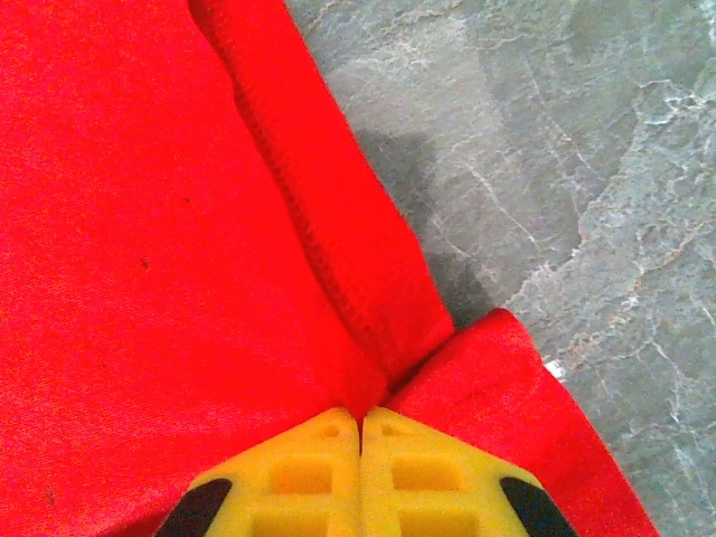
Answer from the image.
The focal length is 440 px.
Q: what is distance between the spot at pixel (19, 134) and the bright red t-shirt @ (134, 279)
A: 4.6 cm
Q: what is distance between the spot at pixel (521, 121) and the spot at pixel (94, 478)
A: 15.3 cm
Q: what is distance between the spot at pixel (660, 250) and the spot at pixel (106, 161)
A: 14.4 cm
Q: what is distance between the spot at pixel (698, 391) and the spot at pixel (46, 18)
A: 18.8 cm
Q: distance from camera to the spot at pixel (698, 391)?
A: 11.7 cm
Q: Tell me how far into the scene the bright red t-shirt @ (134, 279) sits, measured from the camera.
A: 11.8 cm
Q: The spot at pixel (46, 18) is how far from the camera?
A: 10.1 cm
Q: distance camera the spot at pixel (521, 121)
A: 10.5 cm
